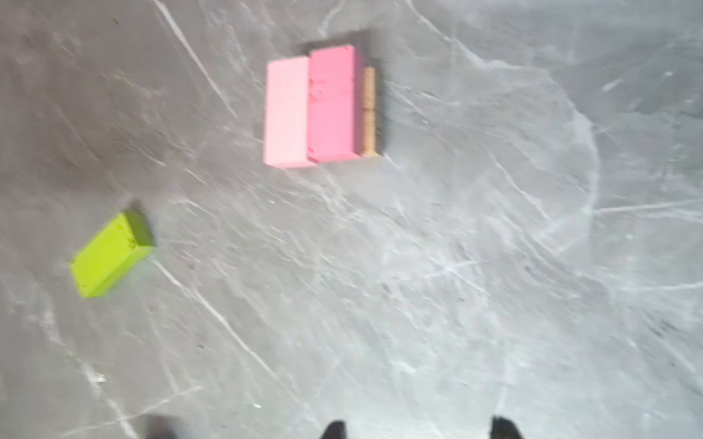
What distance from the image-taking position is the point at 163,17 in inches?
14.09

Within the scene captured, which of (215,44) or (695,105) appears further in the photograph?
(215,44)

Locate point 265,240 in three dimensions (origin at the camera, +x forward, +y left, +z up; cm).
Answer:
(30.2, 5.4, -1.2)

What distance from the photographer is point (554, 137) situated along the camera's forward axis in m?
0.223

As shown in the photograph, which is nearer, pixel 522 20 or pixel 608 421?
pixel 608 421

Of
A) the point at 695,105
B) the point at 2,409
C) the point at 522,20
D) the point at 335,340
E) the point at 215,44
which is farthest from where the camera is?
the point at 2,409

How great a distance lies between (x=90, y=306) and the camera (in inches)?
14.43

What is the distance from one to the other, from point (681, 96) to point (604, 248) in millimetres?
83

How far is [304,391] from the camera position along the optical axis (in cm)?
28.2

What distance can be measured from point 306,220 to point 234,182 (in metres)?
0.064

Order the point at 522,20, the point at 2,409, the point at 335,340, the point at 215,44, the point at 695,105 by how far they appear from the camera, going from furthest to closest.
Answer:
the point at 2,409 > the point at 215,44 > the point at 335,340 > the point at 522,20 > the point at 695,105

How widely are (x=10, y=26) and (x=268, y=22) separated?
0.915 ft

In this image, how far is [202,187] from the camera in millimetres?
329

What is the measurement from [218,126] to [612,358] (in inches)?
11.27

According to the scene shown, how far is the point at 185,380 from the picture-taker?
322 mm

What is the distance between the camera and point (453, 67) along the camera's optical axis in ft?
0.825

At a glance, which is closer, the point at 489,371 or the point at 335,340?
the point at 489,371

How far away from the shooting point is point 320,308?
28.1 cm

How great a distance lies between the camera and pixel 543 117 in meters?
0.226

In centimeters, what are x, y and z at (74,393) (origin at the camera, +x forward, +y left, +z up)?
(36.8, 20.2, -12.0)

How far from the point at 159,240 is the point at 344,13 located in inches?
7.94

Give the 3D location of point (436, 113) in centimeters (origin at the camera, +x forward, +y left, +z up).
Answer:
(25.5, -5.2, 6.0)

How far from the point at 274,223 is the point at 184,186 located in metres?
0.082
